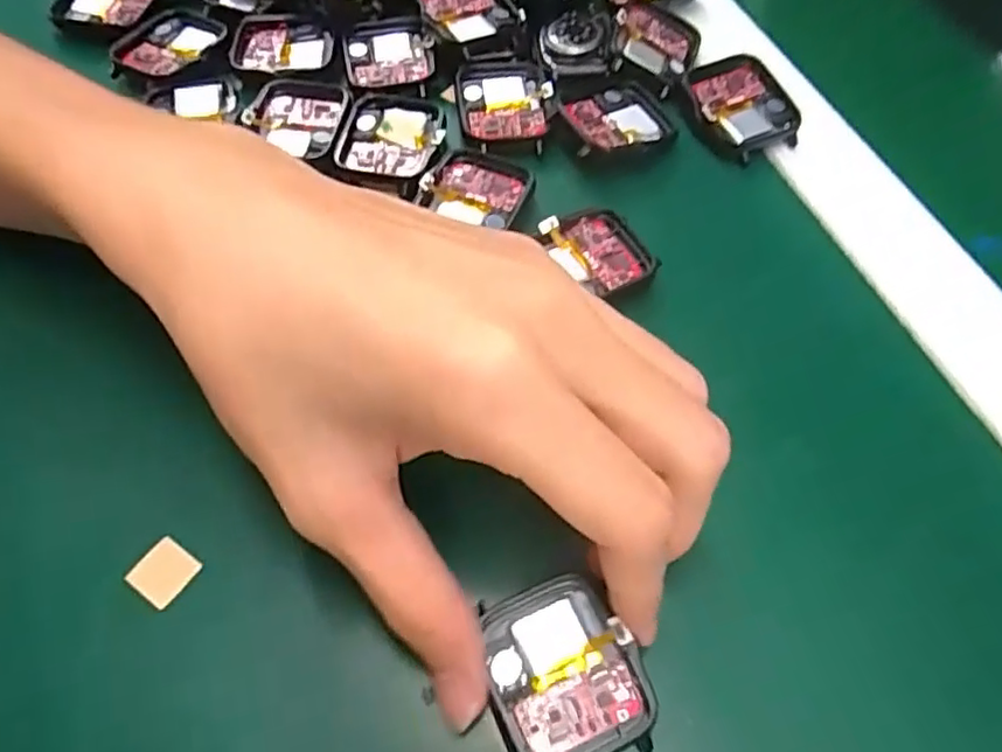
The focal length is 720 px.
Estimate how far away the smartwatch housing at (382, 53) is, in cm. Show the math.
Edge pixels: (343, 53), (434, 53)
Physical span ≈ 3.8 cm
Apparent span = 434 - 343 = 91 px
Distance from the camera = focal length × physical span / apparent span = 720 × 3.8 / 91 = 30.1 cm
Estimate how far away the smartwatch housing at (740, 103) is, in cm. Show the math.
Edge pixels: (691, 127), (787, 94)
Physical span ≈ 4.1 cm
Apparent span = √((787 - 691)² + (127 - 94)²) = 102 px
Distance from the camera = focal length × physical span / apparent span = 720 × 4.1 / 102 = 28.9 cm
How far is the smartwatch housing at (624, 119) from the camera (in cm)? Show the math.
Edge pixels: (562, 121), (670, 121)
Physical span ≈ 4.2 cm
Apparent span = 670 - 562 = 108 px
Distance from the camera = focal length × physical span / apparent span = 720 × 4.2 / 108 = 28.0 cm
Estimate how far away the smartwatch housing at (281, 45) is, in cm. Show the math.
Edge pixels: (231, 44), (334, 44)
Physical span ≈ 4.4 cm
Apparent span = 334 - 231 = 103 px
Distance from the camera = focal length × physical span / apparent span = 720 × 4.4 / 103 = 30.8 cm
